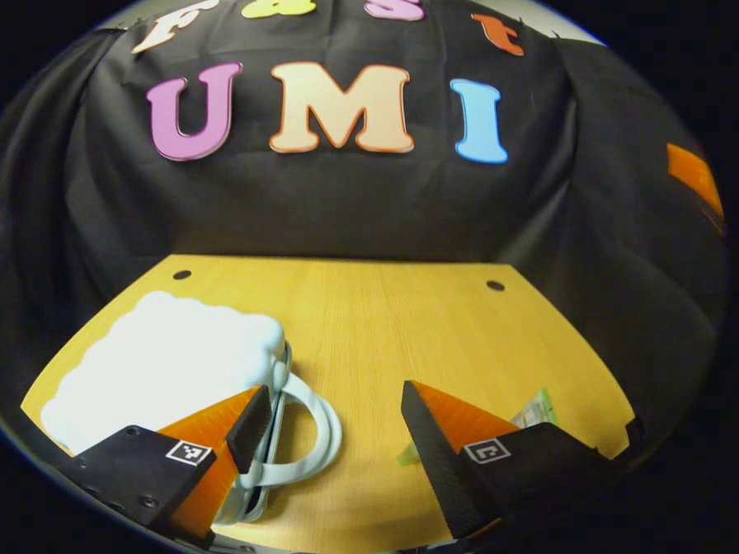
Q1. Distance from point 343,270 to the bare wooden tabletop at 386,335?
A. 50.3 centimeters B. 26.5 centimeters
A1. B.

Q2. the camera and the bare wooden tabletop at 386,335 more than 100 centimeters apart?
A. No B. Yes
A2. A.

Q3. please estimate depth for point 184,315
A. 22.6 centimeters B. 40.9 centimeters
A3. A.

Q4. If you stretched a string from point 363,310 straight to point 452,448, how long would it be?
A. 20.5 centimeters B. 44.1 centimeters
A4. B.

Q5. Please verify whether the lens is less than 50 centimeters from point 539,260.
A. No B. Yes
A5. A.

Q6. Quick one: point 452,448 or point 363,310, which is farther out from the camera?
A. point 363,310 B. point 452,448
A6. A.

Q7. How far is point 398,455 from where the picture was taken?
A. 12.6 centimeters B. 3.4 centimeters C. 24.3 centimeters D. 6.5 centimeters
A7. C.

